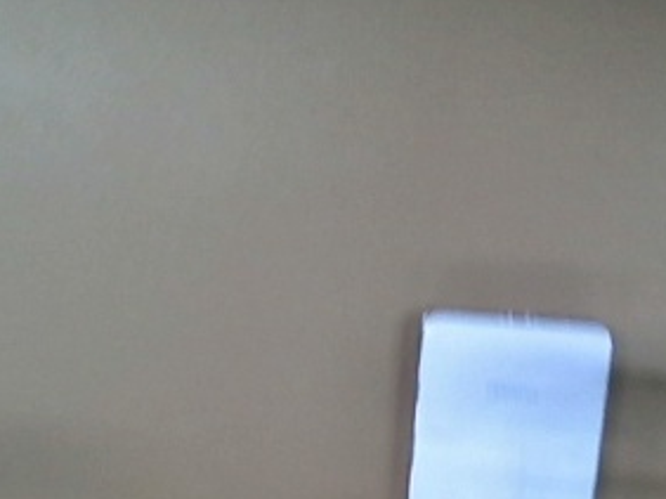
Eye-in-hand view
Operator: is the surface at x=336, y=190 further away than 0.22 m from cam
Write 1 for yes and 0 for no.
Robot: 1
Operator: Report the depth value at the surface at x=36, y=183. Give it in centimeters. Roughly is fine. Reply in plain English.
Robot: The surface at x=36, y=183 lies at roughly 37 cm from the camera.
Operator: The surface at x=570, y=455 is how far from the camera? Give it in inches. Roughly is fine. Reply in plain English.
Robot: In camera coordinates, the surface at x=570, y=455 has a depth of 14 in.
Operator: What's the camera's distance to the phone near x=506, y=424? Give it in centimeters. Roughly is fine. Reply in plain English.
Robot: The distance between the lens and the phone near x=506, y=424 is 36 cm.
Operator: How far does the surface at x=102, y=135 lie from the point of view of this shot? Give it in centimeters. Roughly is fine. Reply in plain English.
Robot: The z-distance from the camera to the surface at x=102, y=135 is 37 cm.
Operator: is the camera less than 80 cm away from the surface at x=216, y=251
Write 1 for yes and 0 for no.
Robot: 1
